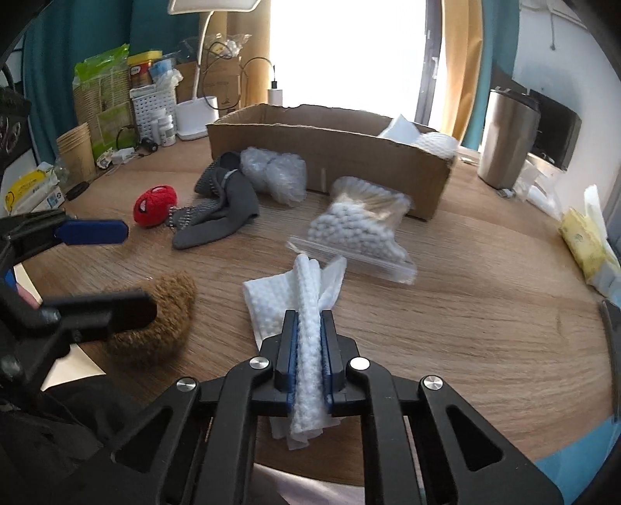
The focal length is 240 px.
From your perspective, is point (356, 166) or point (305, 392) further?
point (356, 166)

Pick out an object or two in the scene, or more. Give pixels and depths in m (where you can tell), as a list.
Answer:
- wooden desk (466, 311): 0.137 m
- cardboard box (330, 152): 0.195 m
- yellow tissue pack (586, 241)
- steel tumbler (507, 144)
- white slotted basket (151, 105): 0.356 m
- white desk lamp (198, 113): 0.401 m

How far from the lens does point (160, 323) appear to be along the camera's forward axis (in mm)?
104

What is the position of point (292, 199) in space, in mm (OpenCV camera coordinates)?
(-12, -47, 203)

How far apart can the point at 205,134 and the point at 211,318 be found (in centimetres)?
41.6

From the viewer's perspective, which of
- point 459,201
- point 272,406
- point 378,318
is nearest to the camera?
point 272,406

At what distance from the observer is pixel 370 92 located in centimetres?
104.3

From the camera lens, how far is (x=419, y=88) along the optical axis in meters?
0.92

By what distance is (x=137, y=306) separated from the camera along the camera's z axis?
79mm

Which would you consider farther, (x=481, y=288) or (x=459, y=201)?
(x=459, y=201)

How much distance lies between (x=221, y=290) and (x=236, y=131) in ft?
0.54

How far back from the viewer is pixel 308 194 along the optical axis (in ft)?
0.78

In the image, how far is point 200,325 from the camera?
0.13 metres

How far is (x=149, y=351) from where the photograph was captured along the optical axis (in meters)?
0.10

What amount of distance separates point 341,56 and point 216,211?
4.135 ft

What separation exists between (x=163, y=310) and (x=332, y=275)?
9.8cm

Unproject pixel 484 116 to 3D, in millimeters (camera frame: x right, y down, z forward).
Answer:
(822, -638, 736)

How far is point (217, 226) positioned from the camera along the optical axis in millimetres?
191
